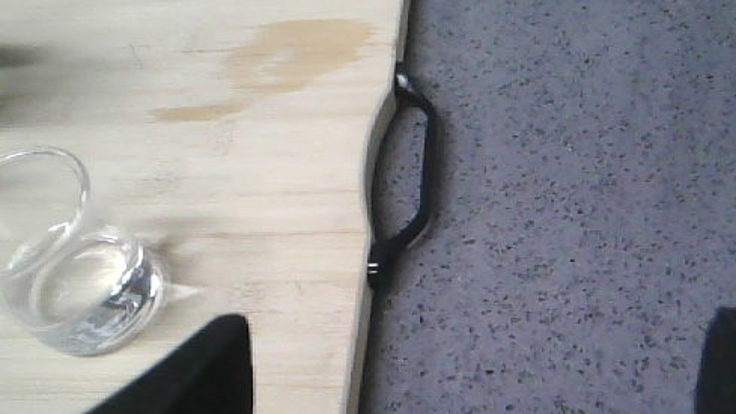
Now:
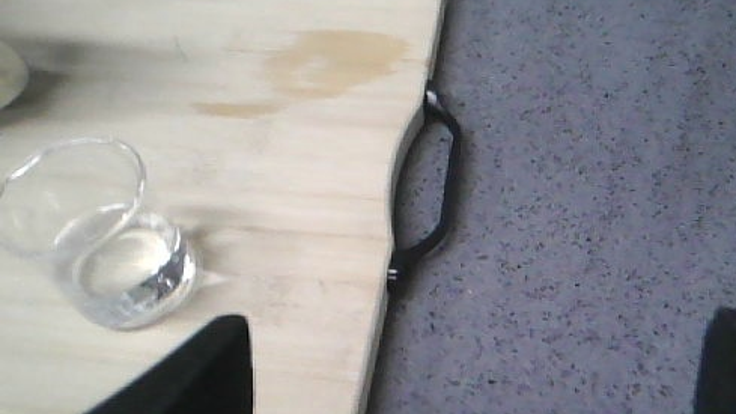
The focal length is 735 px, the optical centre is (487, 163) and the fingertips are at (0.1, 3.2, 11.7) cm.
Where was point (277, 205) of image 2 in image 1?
[246, 208]
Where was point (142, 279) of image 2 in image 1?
[104, 298]
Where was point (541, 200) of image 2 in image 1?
[526, 176]
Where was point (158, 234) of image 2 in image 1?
[118, 249]
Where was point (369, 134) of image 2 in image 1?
[339, 125]
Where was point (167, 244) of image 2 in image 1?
[127, 259]
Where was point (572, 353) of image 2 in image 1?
[573, 332]
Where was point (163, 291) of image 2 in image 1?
[128, 310]
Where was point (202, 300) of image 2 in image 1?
[173, 316]
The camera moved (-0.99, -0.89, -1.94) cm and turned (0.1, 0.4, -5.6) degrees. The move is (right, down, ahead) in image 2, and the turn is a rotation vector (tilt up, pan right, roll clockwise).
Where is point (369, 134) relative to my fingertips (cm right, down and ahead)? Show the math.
Match in image 1: (339, 125)
Lens distortion: small
Without the rotation = (339, 125) rotated by (-0.1, -0.4, 5.6) degrees = (338, 112)
Shift in x = 338 - 369 = -31 px
Pixels from centre = 338 - 487 = -149 px
Depth = (focal length * move right - pixels from centre * move ahead) / shift = (735 * (-0.99) - (-149) * (-1.94)) / (-31) = (-727.65 - 289.06) / (-31) = -1016.71 / (-31) = 32.8 cm
Right of the camera = (x - centre x) * depth / focal length = (369 - 487) * 32.8 / 735 = -5.3 cm
Down from the camera = (y - centre y) * depth / focal length = (134 - 163) * 32.8 / 735 = -1.3 cm
From the fingertips = (right, down, depth) - fingertips = (-5.3, -1.3, 32.8) - (0.1, 3.2, 11.7) = (-5.4, -4.5, 21.1) cm
Between the fingers? no
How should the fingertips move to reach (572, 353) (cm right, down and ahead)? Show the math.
Match in image 1: (573, 332)
Lens distortion: small
Without the rotation = (573, 332) rotated by (-0.1, -0.4, 5.6) degrees = (551, 341)
Shift in x = 551 - 572 = -21 px
Pixels from centre = 551 - 487 = 64 px
Depth = (focal length * move right - pixels from centre * move ahead) / shift = (735 * (-0.99) - 64 * (-1.94)) / (-21) = (-727.65 - (-124.16)) / (-21) = -603.49 / (-21) = 28.7 cm
Right of the camera = (x - centre x) * depth / focal length = (572 - 487) * 28.7 / 735 = 3.3 cm
Down from the camera = (y - centre y) * depth / focal length = (353 - 163) * 28.7 / 735 = 7.4 cm
From the fingertips = (right, down, depth) - fingertips = (3.3, 7.4, 28.7) - (0.1, 3.2, 11.7) = (3.2, 4.2, 17.0) cm
Between the fingers? no
